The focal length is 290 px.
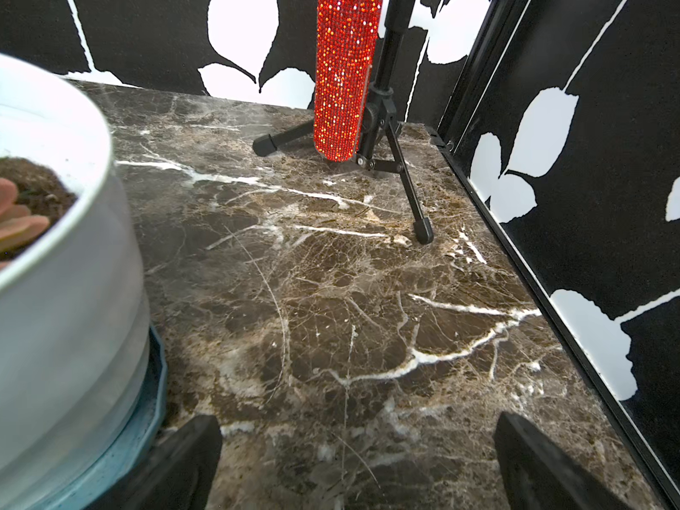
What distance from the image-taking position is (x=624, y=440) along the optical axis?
0.180 metres

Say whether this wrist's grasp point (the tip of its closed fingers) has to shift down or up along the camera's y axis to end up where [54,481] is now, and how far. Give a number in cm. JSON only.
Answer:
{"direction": "down", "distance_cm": 1.8}

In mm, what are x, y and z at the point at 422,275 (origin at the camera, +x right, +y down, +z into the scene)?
(70, 17, 237)

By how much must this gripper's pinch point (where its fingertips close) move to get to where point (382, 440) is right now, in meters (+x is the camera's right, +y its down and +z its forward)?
(0.018, 0.043, 0.061)

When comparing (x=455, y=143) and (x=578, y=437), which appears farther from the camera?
(x=455, y=143)

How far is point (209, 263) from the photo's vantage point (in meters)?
0.206

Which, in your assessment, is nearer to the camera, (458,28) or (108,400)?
(108,400)

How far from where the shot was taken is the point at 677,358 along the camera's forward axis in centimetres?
21.1

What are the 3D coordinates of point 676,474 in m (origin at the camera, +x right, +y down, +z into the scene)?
(0.269, 0.163, 0.210)

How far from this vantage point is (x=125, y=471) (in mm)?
119

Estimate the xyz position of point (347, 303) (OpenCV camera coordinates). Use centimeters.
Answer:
(0.6, 3.3, 20.6)

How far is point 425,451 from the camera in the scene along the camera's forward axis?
15.5 centimetres

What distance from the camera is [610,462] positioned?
0.167m

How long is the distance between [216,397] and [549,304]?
333 mm

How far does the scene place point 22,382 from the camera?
65 mm

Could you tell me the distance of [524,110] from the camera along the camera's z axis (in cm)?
34.6

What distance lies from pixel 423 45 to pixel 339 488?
0.449 meters

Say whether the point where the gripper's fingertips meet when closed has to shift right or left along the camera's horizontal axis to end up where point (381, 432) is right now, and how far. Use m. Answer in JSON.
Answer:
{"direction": "right", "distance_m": 0.018}

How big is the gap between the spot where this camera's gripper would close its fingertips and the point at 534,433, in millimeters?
52

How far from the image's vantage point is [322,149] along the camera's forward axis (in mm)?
242

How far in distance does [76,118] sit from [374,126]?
207 mm

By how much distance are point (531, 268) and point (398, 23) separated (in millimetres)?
288

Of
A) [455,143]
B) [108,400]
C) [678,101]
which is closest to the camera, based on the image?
[108,400]

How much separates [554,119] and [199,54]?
1.354 ft

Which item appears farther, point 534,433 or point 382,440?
point 382,440

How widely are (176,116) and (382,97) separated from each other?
217 millimetres

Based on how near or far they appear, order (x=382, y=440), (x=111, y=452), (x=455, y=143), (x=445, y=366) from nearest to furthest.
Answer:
(x=111, y=452), (x=382, y=440), (x=445, y=366), (x=455, y=143)
